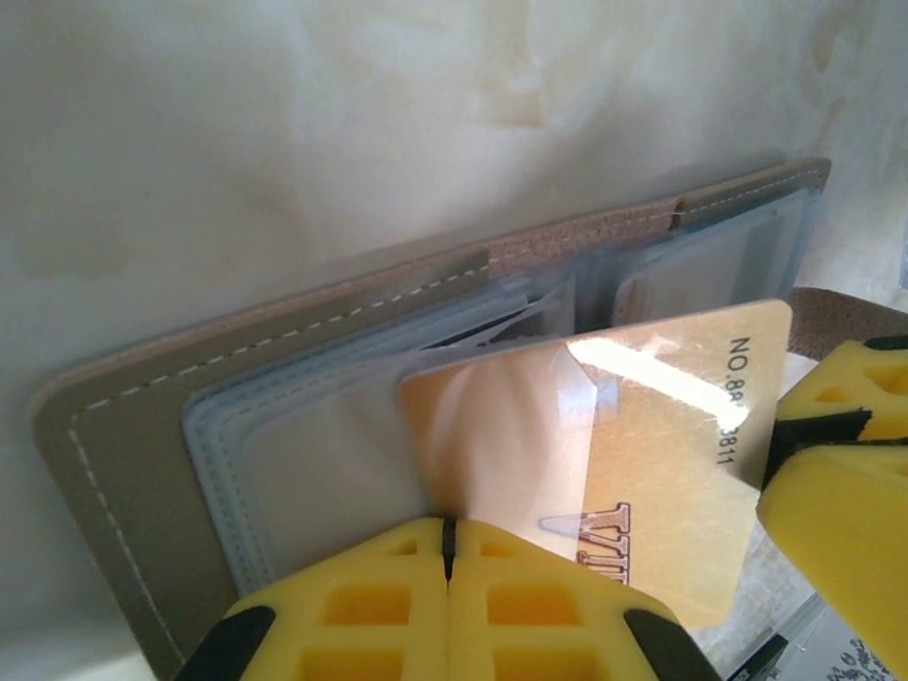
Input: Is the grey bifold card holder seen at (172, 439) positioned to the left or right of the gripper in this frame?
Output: I'm going with left.
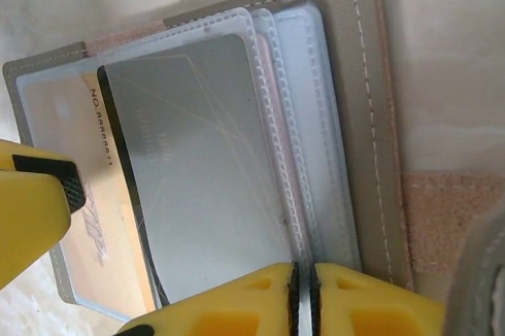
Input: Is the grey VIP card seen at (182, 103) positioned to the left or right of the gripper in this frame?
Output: I'm going with left.
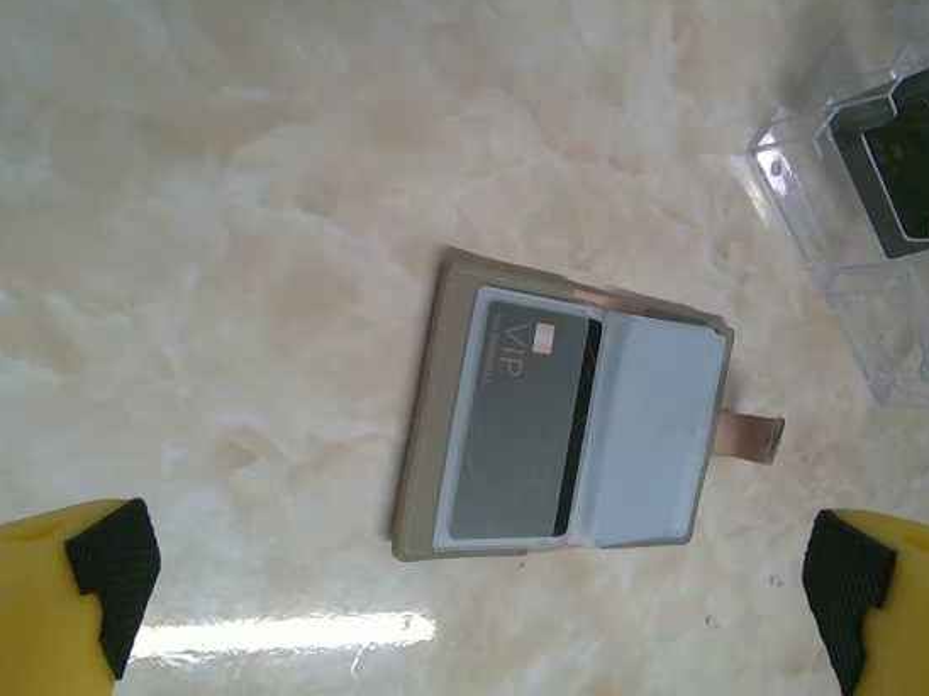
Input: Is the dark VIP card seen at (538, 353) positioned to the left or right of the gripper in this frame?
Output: I'm going with right.
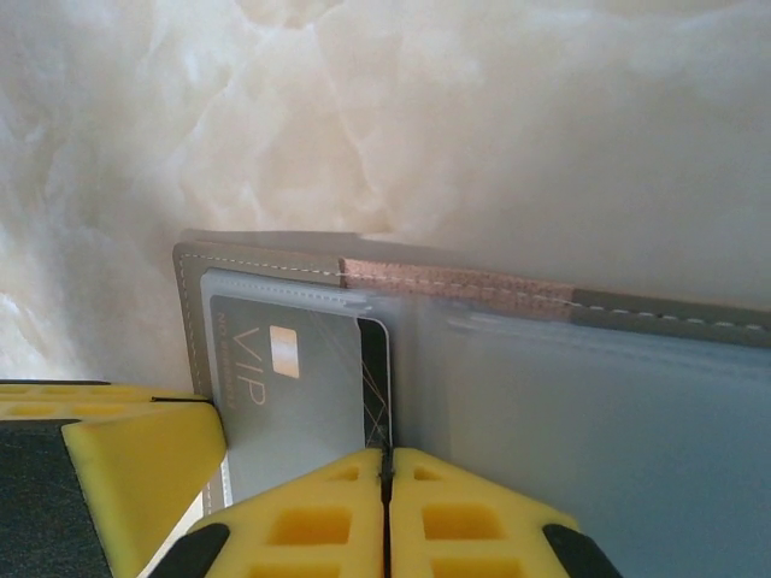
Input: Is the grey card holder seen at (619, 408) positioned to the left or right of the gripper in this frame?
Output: I'm going with right.
